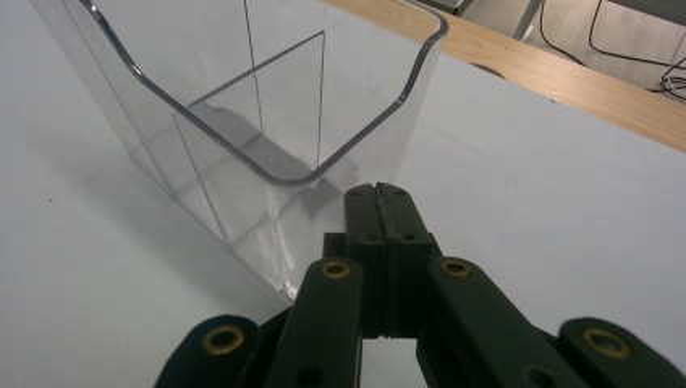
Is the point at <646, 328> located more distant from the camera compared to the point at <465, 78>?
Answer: no
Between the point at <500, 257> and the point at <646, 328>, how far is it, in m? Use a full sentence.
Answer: Going straight from the point at <646, 328> to the point at <500, 257> covers 0.064 m.
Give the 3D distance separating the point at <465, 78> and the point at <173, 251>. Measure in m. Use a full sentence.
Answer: From the point at <465, 78> to the point at <173, 251> it is 0.211 m.
